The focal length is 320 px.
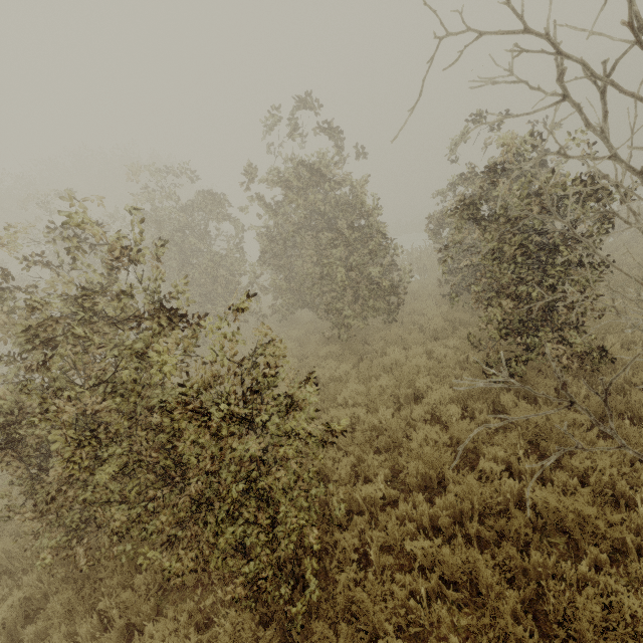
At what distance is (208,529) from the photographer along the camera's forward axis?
334 cm

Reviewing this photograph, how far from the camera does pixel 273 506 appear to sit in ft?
12.3

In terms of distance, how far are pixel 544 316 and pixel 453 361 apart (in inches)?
99.6

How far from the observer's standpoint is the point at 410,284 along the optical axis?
47.1 feet

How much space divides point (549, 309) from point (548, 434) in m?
2.08

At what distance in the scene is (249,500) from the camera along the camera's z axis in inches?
156

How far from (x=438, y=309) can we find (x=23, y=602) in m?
11.3

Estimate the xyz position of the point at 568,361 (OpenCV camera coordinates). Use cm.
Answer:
(418, 67, 545)

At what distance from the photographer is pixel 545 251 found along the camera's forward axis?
16.8 feet

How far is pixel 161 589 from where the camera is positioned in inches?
175

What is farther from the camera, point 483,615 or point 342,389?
point 342,389

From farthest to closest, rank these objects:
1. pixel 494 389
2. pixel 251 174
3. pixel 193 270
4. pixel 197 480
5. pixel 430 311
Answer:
1. pixel 193 270
2. pixel 430 311
3. pixel 251 174
4. pixel 494 389
5. pixel 197 480

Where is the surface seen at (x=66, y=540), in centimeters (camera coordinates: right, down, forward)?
(-353, 303, 446)

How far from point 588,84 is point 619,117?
280 inches

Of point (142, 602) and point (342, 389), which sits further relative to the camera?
point (342, 389)

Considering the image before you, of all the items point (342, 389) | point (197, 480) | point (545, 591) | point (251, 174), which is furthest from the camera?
point (251, 174)

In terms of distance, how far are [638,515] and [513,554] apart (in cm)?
150

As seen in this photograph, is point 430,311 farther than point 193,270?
No

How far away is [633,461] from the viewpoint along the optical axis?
4582 millimetres

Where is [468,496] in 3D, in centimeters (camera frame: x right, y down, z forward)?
(200, 238, 436)

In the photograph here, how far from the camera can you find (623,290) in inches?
376
